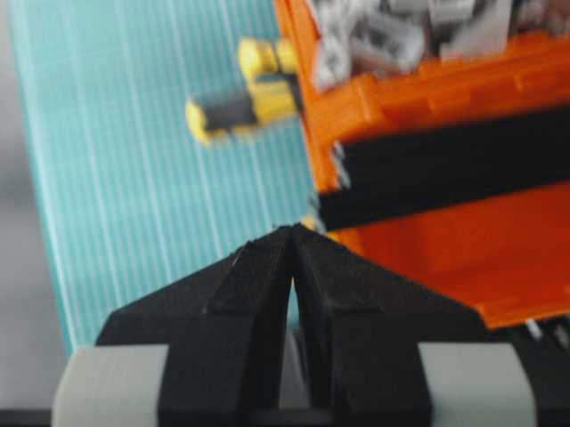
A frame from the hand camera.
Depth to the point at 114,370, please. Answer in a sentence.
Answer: From the viewpoint of this photo, the point at 114,370 is 6.8 centimetres away.
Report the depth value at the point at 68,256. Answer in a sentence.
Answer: The point at 68,256 appears at a camera distance of 51.7 centimetres.
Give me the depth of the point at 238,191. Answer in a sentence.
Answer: From the viewpoint of this photo, the point at 238,191 is 52.1 centimetres away.
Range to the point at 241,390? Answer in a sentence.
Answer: Along the camera's viewing axis, the point at 241,390 is 7.4 centimetres out.
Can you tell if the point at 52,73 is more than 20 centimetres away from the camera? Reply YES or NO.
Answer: YES
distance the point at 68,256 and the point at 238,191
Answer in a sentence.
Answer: A straight line from the point at 68,256 to the point at 238,191 would be 16.3 centimetres long.
